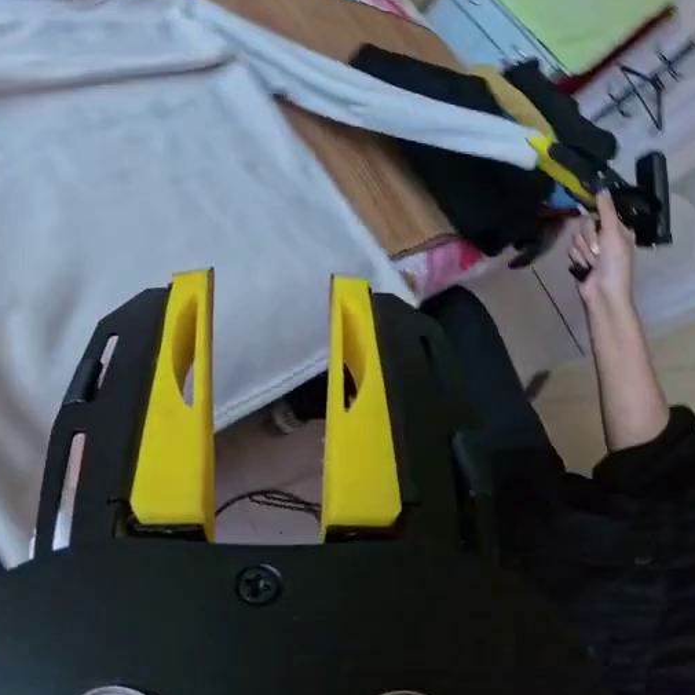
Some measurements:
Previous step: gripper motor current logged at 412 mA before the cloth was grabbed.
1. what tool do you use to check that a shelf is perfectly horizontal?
a spirit level
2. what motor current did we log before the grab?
The logged motor current was 412 mA.
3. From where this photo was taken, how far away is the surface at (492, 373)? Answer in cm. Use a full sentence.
The distance between the lens and the surface at (492, 373) is 62.1 centimeters.
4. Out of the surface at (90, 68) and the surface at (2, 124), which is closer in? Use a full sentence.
Looking at the surface at (90, 68) and the surface at (2, 124), the camera sits closer to the surface at (2, 124).
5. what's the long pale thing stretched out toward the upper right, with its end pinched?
a sleeve
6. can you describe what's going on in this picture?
A person is using a handheld gripper with yellow jaws to hold out the sleeve of a pale garment spread over a wooden surface, while a second black and yellow gripper is in the foreground.
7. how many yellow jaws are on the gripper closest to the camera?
two
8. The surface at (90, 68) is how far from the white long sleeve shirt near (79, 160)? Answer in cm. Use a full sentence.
distance from the white long sleeve shirt near (79, 160) to the surface at (90, 68) is roughly 13.0 centimeters
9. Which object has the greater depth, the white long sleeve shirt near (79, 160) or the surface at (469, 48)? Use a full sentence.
Between the white long sleeve shirt near (79, 160) and the surface at (469, 48), the greater distance from the camera belongs to the surface at (469, 48).
